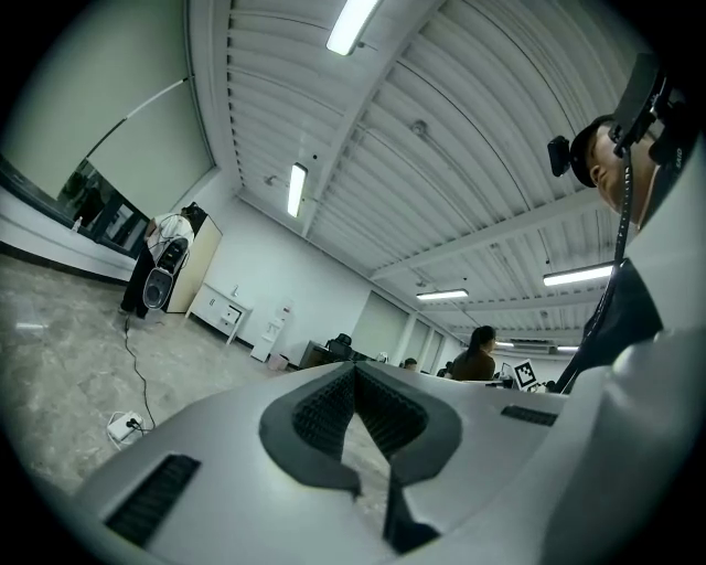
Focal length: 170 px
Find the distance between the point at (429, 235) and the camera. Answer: 2.38 m
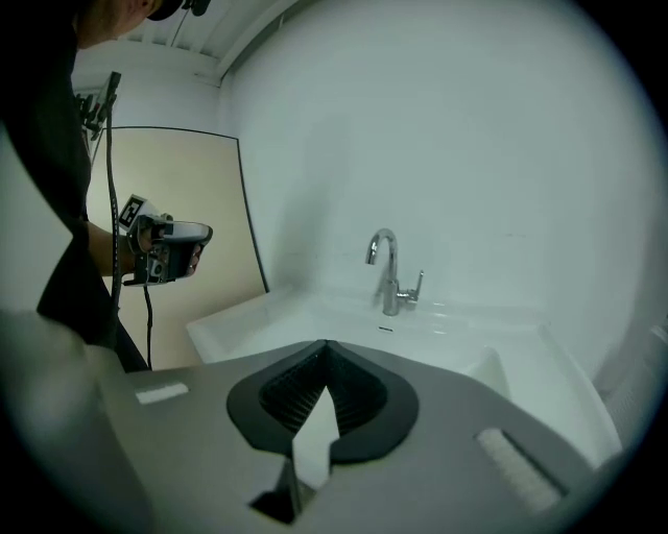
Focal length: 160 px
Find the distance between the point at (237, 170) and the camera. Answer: 0.88 m
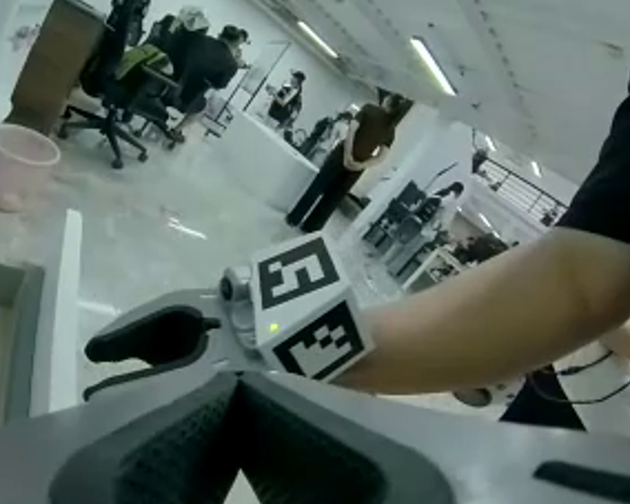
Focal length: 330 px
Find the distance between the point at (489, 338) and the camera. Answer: 0.27 m
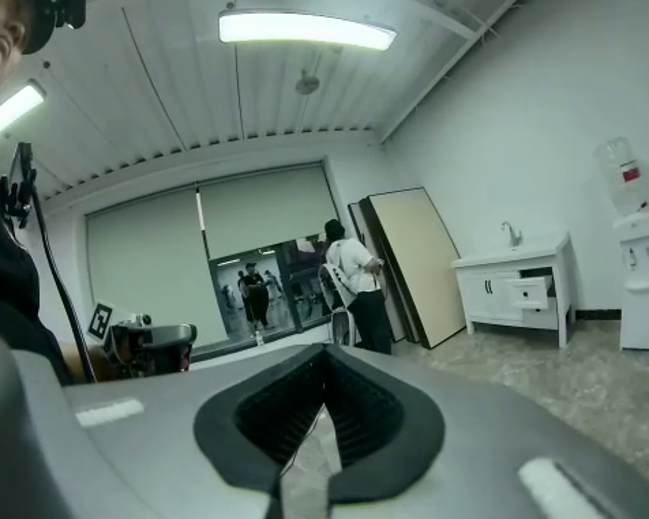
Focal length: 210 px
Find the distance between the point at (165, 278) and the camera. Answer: 2.26 m
